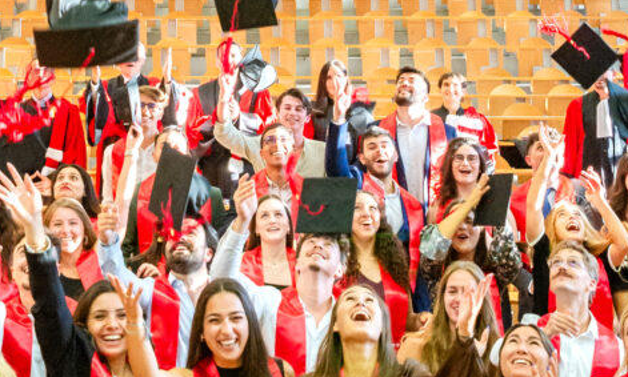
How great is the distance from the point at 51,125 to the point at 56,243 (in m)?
1.54

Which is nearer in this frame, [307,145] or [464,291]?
[464,291]

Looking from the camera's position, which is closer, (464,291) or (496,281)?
(464,291)

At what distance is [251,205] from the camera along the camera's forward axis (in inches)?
118

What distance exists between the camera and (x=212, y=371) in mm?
2408

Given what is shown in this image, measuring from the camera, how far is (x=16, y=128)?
4.20 metres

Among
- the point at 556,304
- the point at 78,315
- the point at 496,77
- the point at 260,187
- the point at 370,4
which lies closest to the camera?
the point at 78,315

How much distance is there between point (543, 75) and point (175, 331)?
522 centimetres

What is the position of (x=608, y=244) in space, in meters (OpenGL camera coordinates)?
(0.88, -0.17, -3.31)

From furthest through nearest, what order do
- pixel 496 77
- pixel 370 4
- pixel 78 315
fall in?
pixel 370 4 > pixel 496 77 > pixel 78 315

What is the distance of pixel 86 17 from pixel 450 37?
19.8ft

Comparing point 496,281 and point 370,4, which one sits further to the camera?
point 370,4

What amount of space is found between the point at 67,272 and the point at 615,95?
2369mm

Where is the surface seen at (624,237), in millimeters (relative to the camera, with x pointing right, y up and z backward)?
(925, -149, -3293)

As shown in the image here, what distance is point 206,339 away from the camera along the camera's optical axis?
7.90 ft

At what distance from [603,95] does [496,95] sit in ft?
9.24

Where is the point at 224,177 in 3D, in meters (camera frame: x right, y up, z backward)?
(-0.35, 0.04, -4.20)

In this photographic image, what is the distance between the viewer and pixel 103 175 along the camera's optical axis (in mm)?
4202

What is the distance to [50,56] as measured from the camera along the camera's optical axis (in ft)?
10.5

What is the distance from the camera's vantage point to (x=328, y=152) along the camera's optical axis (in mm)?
3730

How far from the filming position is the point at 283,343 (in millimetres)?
2786

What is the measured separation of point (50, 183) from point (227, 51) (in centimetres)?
87

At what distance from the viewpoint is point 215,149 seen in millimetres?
4287
